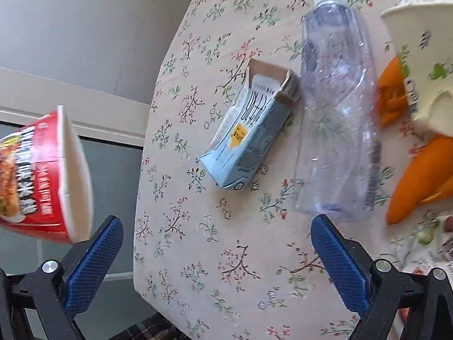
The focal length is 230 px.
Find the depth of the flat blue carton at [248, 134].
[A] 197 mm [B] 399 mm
[A] 197 mm
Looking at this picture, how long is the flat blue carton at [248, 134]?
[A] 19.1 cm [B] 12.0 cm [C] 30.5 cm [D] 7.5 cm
[B] 12.0 cm
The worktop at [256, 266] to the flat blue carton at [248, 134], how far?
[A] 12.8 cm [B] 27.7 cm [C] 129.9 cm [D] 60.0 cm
[A] 12.8 cm
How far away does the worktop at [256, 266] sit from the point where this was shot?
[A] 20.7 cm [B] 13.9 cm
[A] 20.7 cm
